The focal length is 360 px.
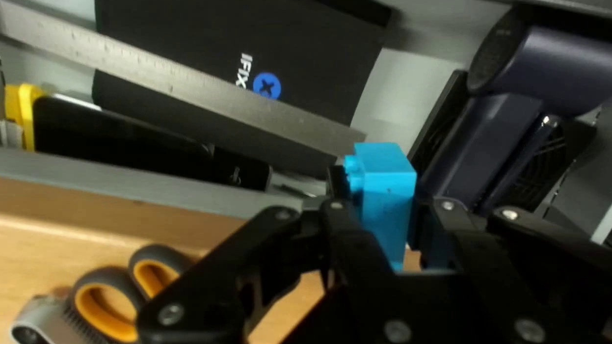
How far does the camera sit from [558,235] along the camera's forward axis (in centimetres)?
10.9

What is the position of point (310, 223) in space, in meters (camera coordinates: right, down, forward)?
(0.002, 0.018, 0.125)

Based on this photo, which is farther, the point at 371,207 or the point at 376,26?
the point at 376,26

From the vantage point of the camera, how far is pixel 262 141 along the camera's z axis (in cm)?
30.6

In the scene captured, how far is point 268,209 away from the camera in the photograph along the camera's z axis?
0.121m

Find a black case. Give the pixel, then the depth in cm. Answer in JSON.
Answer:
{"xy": [227, 26], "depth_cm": 27.0}

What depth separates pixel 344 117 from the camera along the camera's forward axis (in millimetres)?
290

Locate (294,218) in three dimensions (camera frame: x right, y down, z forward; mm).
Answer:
(-4, 15, 117)

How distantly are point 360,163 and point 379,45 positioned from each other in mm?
152

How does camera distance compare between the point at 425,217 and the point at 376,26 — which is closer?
the point at 425,217

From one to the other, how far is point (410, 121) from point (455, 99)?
46 mm

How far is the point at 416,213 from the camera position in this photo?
13.7 centimetres

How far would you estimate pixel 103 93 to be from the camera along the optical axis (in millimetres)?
303

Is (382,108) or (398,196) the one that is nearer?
(398,196)

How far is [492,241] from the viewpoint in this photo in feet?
0.324

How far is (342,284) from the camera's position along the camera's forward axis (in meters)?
0.086

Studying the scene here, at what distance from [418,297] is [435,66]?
0.257 meters
